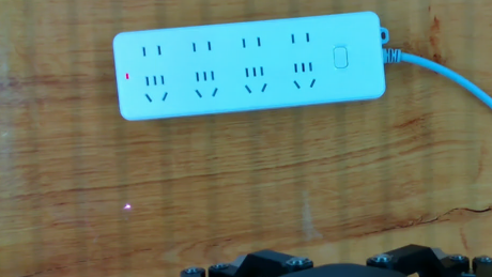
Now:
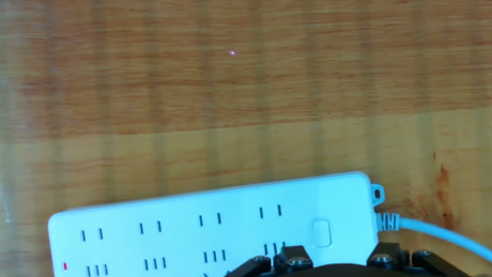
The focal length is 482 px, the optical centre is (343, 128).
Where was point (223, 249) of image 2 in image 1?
[261, 66]
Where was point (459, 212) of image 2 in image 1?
[446, 53]
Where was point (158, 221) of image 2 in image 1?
[209, 42]
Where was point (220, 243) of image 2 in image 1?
[259, 61]
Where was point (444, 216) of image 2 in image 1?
[434, 57]
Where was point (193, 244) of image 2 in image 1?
[237, 61]
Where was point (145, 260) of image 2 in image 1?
[197, 73]
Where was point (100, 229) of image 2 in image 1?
[158, 46]
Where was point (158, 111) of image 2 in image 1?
out of view
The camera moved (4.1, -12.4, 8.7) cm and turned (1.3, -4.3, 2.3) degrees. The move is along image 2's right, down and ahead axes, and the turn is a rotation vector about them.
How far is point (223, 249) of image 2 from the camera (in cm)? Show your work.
In image 1: (261, 66)
Lens distortion: small
Without the rotation = (261, 66) rotated by (-1.3, 4.3, -2.3) degrees = (296, 80)
Disparity in y = 80 − 249 = -169 px
Pixels from centre = 80 − 128 = -48 px
Depth = (focal length × move down − pixels from centre × move ahead) / disparity = (482 × (-12.4) − (-48) × 8.7) / (-169) = (-5976.8 − (-417.6)) / (-169) = -5559.2 / (-169) = 32.9 cm
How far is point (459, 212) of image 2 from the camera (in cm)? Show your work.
In image 1: (446, 53)
Lens distortion: small
Without the rotation = (446, 53) rotated by (-1.3, 4.3, -2.3) degrees = (481, 58)
Disparity in y = 58 − 212 = -154 px
Pixels from centre = 58 − 128 = -70 px
Depth = (focal length × move down − pixels from centre × move ahead) / disparity = (482 × (-12.4) − (-70) × 8.7) / (-154) = (-5976.8 − (-609)) / (-154) = -5367.8 / (-154) = 34.9 cm
